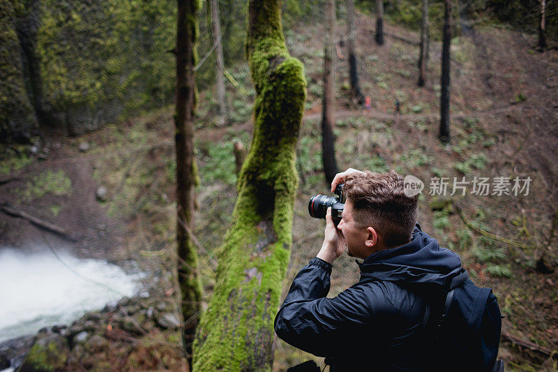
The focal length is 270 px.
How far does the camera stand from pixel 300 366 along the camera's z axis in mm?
1599

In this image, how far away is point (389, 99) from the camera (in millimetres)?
14320

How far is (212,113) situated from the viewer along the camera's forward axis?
47.2ft

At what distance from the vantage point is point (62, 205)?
33.9 feet

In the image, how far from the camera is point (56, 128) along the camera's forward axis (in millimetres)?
12242

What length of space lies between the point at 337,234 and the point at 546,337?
24.1ft

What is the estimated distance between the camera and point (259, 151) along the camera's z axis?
2732mm

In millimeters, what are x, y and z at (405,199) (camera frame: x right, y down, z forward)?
(616, 64, 1327)

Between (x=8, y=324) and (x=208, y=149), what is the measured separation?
8560 millimetres

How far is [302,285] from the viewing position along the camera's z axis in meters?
1.50

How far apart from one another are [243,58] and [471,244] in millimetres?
14995

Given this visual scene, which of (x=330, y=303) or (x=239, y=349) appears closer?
(x=330, y=303)

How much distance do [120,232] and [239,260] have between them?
32.3 ft

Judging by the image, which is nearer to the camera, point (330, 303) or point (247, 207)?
point (330, 303)

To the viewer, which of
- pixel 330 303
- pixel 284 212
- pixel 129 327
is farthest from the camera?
pixel 129 327

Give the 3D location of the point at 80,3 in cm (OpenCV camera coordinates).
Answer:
(-900, -825, 1237)

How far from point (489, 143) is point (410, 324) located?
12.5 m

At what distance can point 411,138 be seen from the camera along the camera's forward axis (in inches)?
474

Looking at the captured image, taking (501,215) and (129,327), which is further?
(501,215)

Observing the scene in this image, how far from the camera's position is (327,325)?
4.13ft

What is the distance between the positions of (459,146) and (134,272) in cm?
1313

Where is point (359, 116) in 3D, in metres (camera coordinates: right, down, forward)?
(3.90, -3.34, 13.20)

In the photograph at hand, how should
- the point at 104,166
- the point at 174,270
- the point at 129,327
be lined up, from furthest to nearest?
the point at 104,166
the point at 174,270
the point at 129,327
